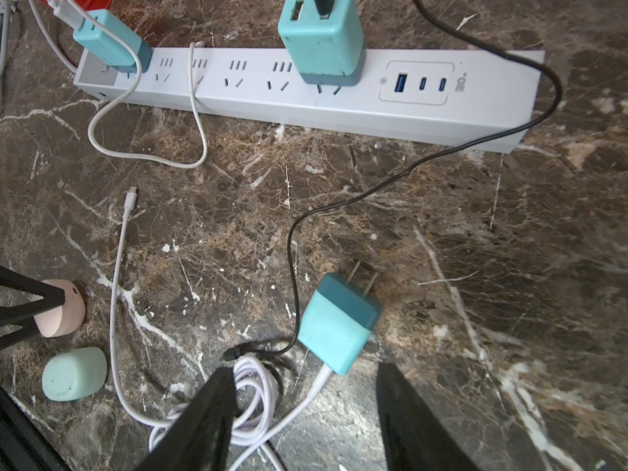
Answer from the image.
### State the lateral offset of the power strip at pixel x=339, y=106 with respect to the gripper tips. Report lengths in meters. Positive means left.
-0.021

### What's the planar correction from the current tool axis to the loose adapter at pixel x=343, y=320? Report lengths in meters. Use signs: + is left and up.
[-0.022, -0.035]

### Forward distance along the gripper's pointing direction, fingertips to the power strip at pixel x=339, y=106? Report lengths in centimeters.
13.5

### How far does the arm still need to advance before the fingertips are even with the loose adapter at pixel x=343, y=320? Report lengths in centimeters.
6.2

